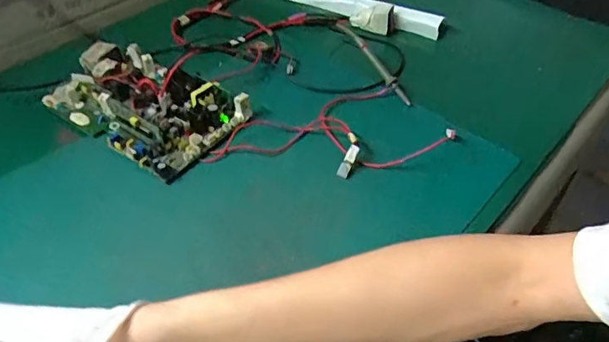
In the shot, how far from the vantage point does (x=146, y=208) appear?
0.477 metres

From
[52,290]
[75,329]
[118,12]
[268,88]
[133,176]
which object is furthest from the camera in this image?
[118,12]

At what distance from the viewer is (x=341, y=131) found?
515 millimetres

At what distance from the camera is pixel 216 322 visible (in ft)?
0.995

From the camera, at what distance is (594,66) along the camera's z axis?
2.513 feet

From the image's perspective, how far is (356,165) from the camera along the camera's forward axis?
0.494 meters

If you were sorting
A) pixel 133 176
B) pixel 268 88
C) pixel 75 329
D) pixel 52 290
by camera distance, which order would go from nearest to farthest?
pixel 75 329 → pixel 52 290 → pixel 133 176 → pixel 268 88

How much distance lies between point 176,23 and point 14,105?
222 millimetres

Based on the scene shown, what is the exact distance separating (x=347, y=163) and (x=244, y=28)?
0.304 m

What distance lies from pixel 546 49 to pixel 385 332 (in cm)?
63.4

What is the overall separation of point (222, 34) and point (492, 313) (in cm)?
52.6

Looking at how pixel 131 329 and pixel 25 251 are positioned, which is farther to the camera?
pixel 25 251

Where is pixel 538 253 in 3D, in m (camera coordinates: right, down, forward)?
(0.152, 0.053, 0.302)

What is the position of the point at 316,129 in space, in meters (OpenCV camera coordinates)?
(0.014, -0.044, 0.525)

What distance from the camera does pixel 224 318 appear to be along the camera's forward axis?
0.305 metres

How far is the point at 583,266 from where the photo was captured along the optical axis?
0.907 feet

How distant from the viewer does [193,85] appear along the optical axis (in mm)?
535

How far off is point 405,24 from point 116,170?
1.365ft

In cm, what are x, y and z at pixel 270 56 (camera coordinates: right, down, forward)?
(-3.9, -13.7, 60.4)

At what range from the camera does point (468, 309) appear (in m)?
0.307

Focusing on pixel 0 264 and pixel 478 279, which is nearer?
pixel 478 279

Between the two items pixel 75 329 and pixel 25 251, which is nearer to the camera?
pixel 75 329

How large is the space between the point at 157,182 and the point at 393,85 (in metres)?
0.278
